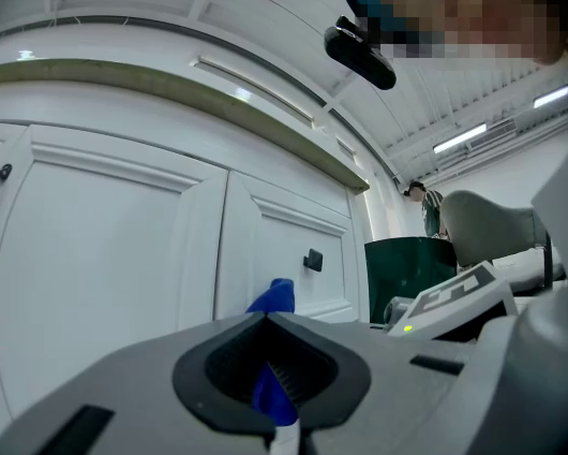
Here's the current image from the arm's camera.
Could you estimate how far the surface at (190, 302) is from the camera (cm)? 12.7 cm
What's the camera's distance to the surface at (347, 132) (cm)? 246.1 cm
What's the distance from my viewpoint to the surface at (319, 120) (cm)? 202.0 cm
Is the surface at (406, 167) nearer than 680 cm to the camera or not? yes
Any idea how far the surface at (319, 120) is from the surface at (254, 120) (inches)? 89.6 in
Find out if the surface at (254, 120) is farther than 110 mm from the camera yes
